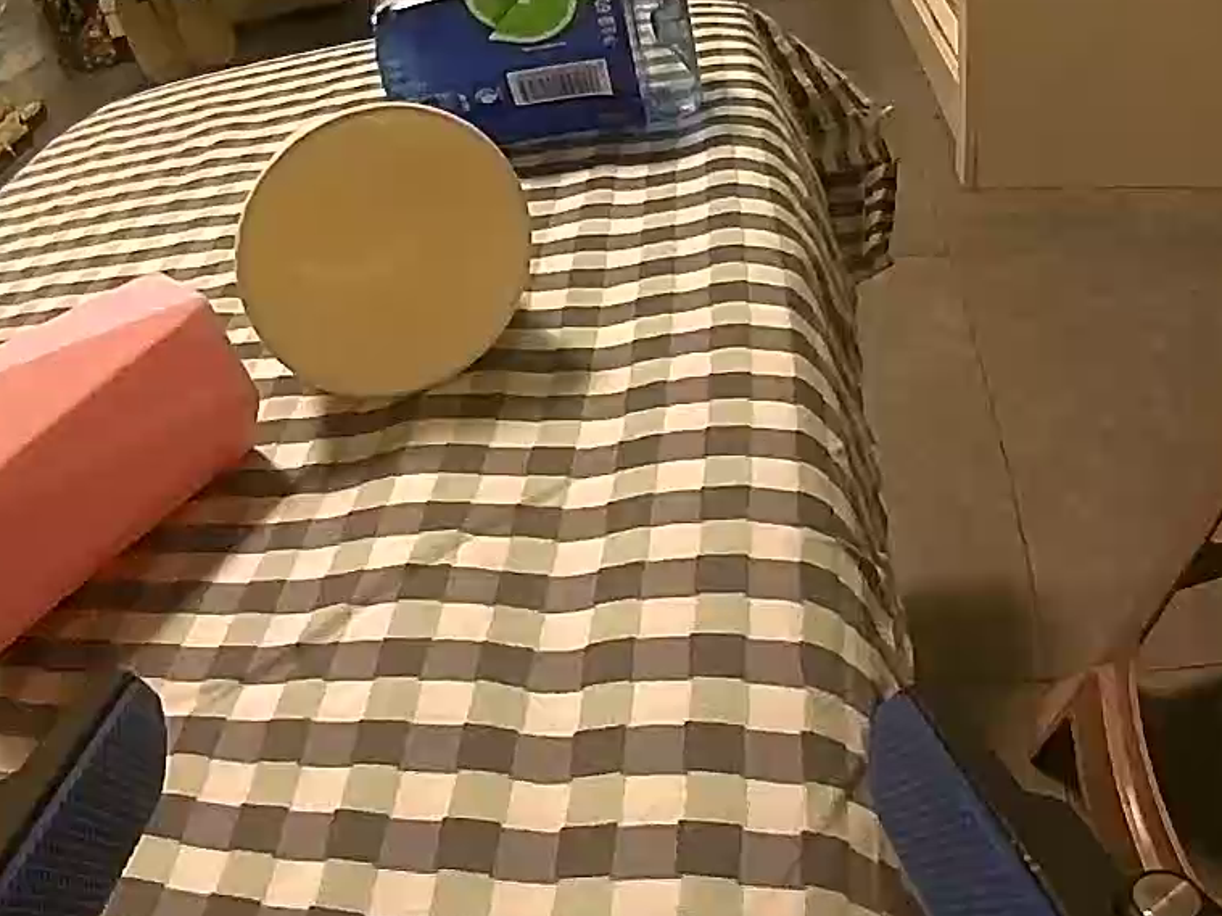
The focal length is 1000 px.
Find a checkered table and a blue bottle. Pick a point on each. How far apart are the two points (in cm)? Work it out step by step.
Checkered table: at (524, 623), depth ≈ 18.4 cm
Blue bottle: at (540, 60), depth ≈ 31.5 cm
Offset in the image plane ≈ 15.7 cm
Depth offset = 31.5 - 18.4 = 13.1 cm
Total distance = √(offset in the image plane² + depth offset²) = √(15.7² + 13.1²) = 20.4 cm
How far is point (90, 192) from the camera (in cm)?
42.6
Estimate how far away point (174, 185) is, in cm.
40.3
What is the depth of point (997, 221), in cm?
113.5
